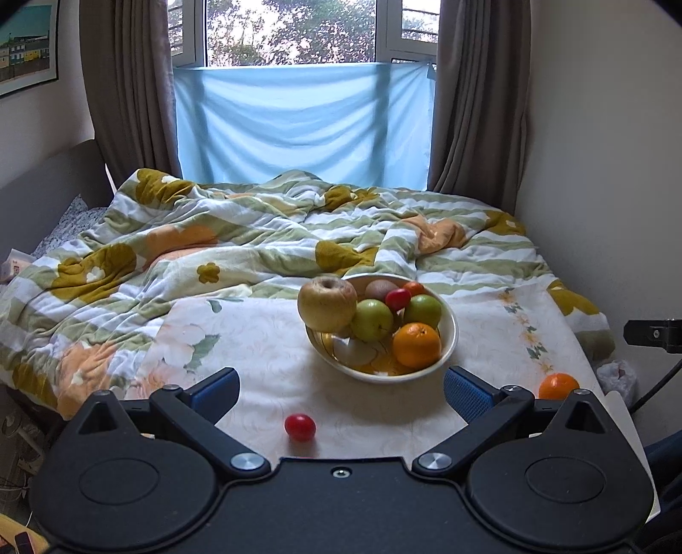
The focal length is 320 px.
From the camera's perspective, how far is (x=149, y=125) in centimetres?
112.7

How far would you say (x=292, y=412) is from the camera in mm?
330

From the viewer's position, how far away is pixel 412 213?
1.06m

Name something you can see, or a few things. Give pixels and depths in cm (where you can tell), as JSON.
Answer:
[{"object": "pale floral cloth", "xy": [256, 341], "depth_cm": 41.1}, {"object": "large brownish apple", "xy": [327, 303], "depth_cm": 35.0}, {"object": "wall", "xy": [605, 171]}, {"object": "white bowl", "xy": [449, 337], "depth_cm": 39.0}, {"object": "loose red tomato", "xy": [300, 426], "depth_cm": 29.4}]

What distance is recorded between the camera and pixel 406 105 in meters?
1.31

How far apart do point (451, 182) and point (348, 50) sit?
813mm

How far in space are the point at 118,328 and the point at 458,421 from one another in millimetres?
779

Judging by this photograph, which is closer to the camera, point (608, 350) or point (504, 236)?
point (608, 350)

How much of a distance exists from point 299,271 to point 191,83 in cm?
122.4

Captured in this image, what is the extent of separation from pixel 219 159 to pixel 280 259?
0.99 m

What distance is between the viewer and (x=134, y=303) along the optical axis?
74.7 cm

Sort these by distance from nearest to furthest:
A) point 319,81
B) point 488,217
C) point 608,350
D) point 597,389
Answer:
1. point 597,389
2. point 608,350
3. point 488,217
4. point 319,81

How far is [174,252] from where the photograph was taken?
85.4 cm

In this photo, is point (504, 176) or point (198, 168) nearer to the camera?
point (504, 176)

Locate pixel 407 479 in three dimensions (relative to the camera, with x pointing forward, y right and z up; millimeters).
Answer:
(57, 14, -37)

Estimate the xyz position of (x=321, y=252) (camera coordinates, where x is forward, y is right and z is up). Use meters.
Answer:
(0.839, -0.054, 0.122)

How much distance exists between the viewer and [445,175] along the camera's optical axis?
4.495ft

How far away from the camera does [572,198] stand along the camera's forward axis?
88.5 cm
